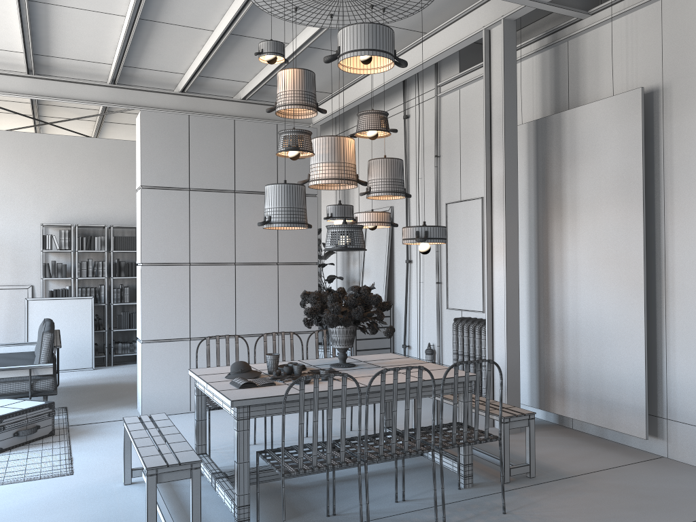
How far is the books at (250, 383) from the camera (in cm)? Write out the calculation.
Edges: (230, 383), (275, 383)
True span ≈ 29.4 cm
Span in the image = 275 - 230 = 45 px
Focal length ≈ 600 px
Distance from the camera = focal length · true span / span in the image = 600 · 29.4 / 45 = 392.0 cm
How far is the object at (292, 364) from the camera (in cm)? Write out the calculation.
Edges: (278, 365), (306, 366)
True span ≈ 21.0 cm
Span in the image = √((306 - 278)² + (366 - 365)²) = 28 px
Distance from the camera = focal length · true span / span in the image = 600 · 21.0 / 28 = 450.0 cm
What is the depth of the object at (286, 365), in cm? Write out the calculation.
Edges: (277, 368), (306, 367)
True span ≈ 21.7 cm
Span in the image = √((306 - 277)² + (368 - 367)²) = 29 px
Distance from the camera = focal length · true span / span in the image = 600 · 21.7 / 29 = 449.0 cm
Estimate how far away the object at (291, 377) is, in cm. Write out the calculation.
Edges: (265, 378), (314, 376)
True span ≈ 34.1 cm
Span in the image = √((314 - 265)² + (378 - 376)²) = 49 px
Distance from the camera = focal length · true span / span in the image = 600 · 34.1 / 49 = 417.6 cm
